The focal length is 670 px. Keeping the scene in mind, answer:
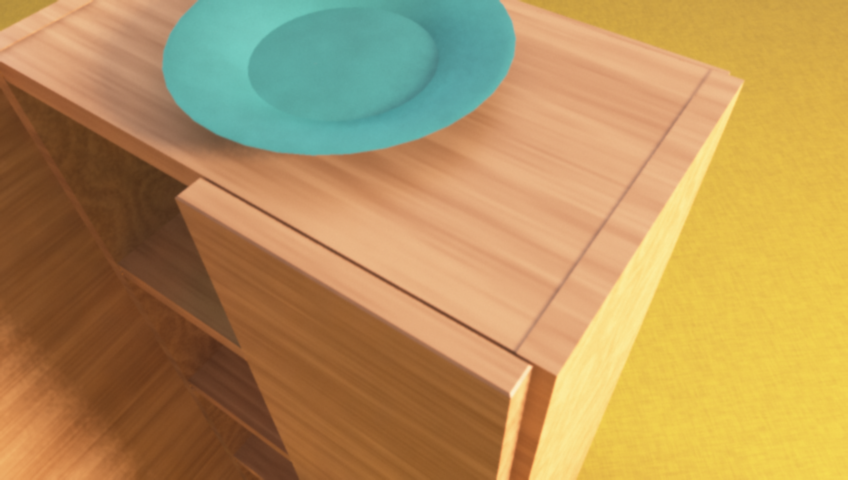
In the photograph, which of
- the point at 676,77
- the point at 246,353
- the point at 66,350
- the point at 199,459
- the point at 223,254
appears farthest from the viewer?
the point at 199,459

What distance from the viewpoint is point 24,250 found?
0.407 metres

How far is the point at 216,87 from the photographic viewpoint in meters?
0.297

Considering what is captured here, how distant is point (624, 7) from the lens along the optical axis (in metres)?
1.617

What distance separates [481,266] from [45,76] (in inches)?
9.32

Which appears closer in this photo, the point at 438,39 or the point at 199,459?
the point at 438,39

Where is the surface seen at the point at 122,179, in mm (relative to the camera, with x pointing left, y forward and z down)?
(198, 438, -40)

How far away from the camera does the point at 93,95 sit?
1.029 ft

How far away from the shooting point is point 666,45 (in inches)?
59.56

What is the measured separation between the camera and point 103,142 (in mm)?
413

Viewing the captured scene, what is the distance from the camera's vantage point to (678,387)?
0.970 metres

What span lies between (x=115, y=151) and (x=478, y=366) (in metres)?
0.312

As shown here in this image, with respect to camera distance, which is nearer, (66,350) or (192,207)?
(192,207)

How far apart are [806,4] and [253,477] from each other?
64.10 inches

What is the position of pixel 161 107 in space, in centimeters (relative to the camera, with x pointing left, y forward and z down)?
(12.1, 30.7, -6.1)

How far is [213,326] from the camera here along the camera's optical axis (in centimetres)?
43.1

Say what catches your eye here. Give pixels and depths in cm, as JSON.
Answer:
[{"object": "plate", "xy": [335, 69], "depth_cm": 31.6}]

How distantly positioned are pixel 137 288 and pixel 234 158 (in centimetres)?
25.7
